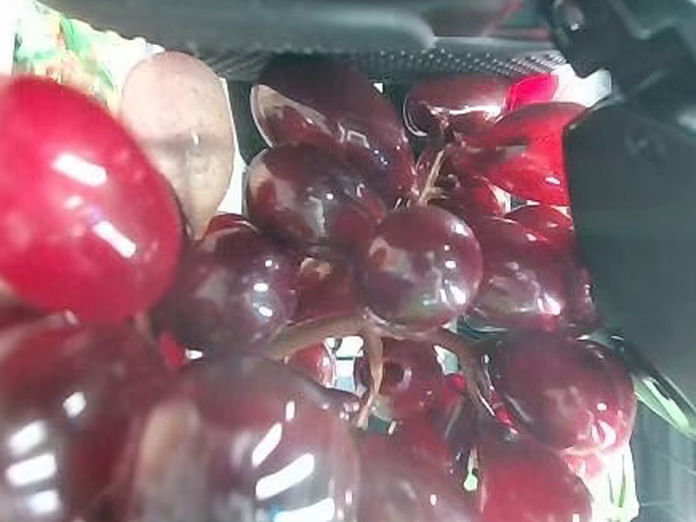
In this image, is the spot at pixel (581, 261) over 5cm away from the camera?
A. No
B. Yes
B
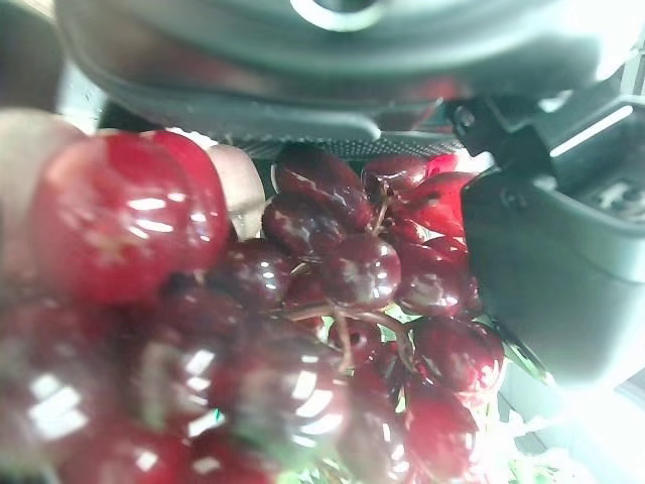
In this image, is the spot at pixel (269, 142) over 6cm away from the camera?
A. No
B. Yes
B
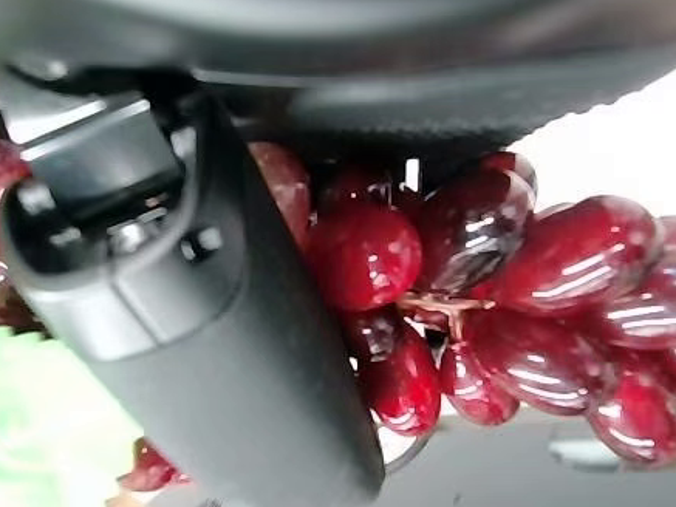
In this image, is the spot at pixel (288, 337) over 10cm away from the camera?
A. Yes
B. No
B
